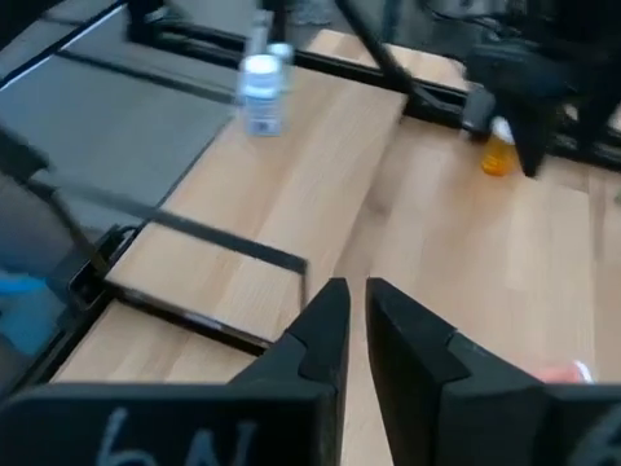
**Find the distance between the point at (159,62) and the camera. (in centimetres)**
That's 233.5 centimetres.

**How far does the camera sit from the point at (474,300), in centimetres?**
Close to 44.1 centimetres.

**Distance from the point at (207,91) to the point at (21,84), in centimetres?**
I get 94.9 centimetres.

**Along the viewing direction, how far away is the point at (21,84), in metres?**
That's 2.151 metres.

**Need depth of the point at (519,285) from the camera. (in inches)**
The depth is 17.9 inches.

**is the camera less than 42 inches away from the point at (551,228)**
yes

